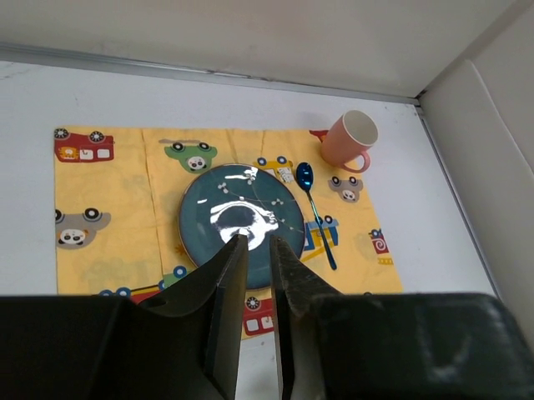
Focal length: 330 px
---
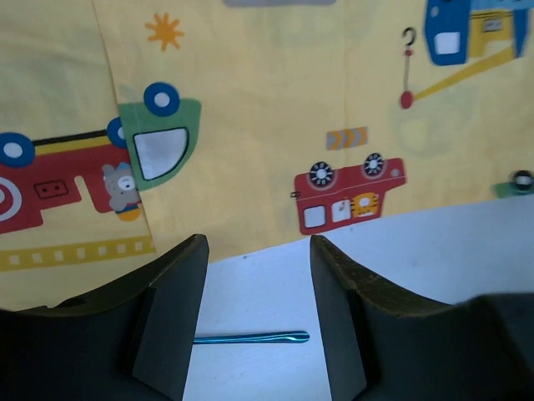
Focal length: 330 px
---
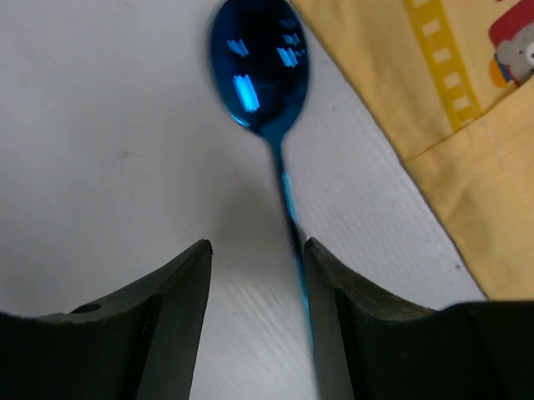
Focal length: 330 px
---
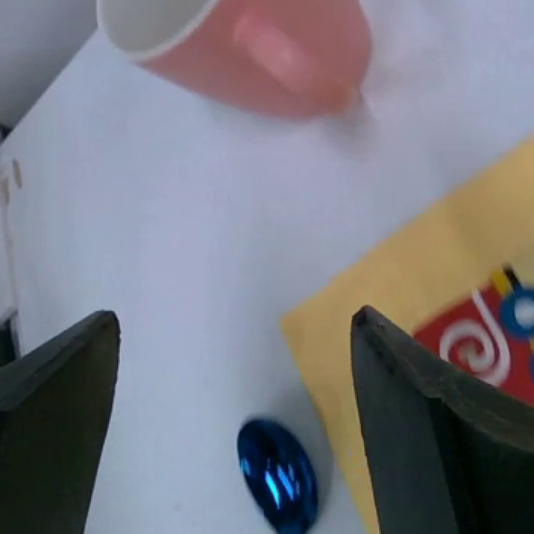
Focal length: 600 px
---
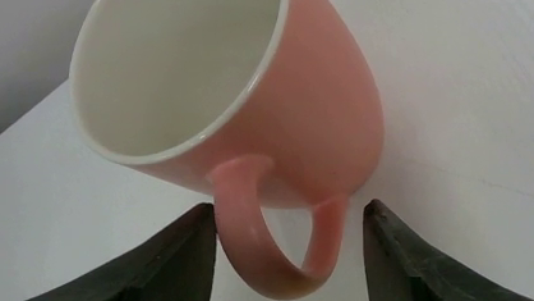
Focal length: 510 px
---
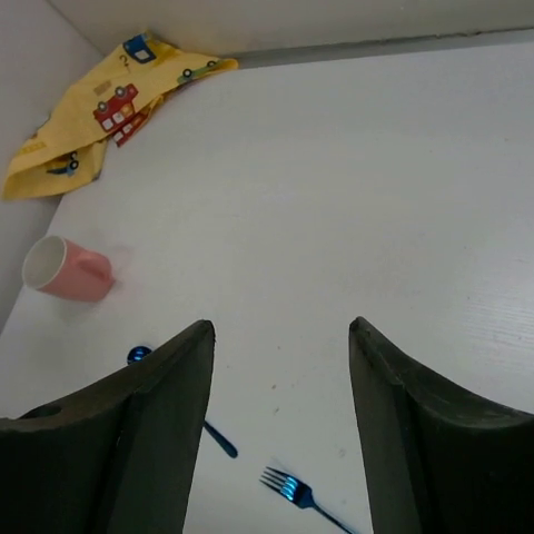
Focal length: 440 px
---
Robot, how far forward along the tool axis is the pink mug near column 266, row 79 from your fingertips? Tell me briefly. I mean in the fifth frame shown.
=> About 0.9 cm.
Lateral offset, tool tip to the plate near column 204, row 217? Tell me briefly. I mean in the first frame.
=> About 9.4 cm to the left.
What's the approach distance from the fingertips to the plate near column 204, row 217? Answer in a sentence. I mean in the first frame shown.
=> The plate near column 204, row 217 is 22.3 cm ahead.
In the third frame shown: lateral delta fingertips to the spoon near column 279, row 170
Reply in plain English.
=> 1.0 cm to the right to line up with the spoon near column 279, row 170.
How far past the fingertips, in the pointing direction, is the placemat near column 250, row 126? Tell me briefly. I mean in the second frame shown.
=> About 9.0 cm.
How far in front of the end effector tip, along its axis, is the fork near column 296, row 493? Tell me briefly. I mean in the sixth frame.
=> About 3.5 cm along the axis.
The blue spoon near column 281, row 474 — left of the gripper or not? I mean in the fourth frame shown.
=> No
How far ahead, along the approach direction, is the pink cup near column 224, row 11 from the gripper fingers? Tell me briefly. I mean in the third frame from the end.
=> Roughly 10.6 cm.
